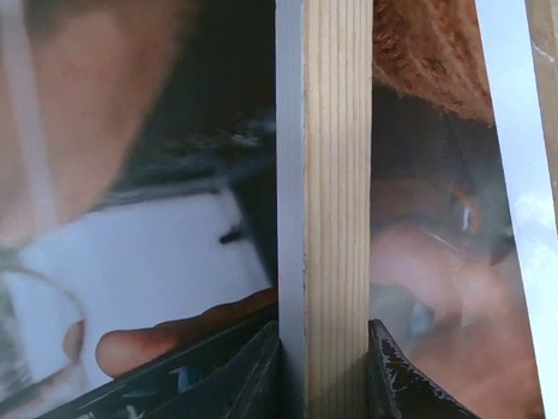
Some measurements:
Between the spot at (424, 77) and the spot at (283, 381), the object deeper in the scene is the spot at (424, 77).
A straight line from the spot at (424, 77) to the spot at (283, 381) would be 0.10 m long.
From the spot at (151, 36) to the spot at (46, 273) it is 0.07 m.
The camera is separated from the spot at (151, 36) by 0.14 m.
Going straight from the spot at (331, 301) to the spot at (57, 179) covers 0.08 m.
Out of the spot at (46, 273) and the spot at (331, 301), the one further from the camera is the spot at (46, 273).
